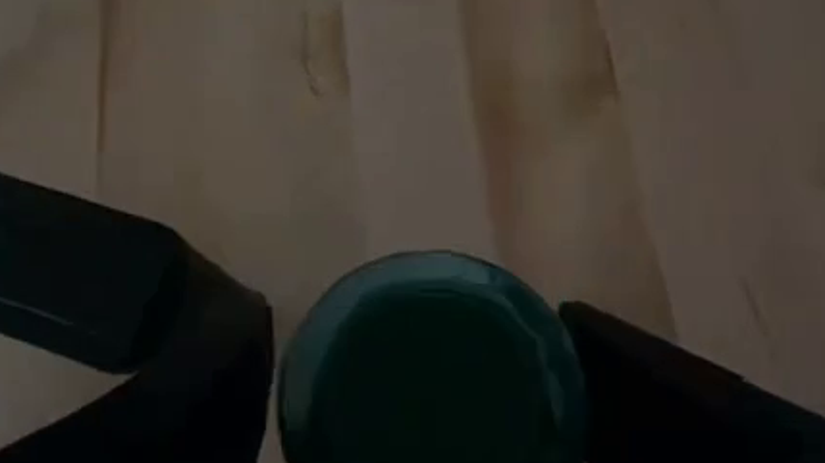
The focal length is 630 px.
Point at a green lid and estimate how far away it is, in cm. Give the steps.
Pixel: (432, 392)
Endpoints: (280, 409), (585, 409)
Apparent span = 585 − 280 = 305 px
Actual span ≈ 4.3 cm
Depth = focal length × actual span / apparent span = 630 × 4.3 / 305 = 8.9 cm
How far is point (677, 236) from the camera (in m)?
0.199
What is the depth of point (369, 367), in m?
0.090
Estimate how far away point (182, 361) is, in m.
0.081
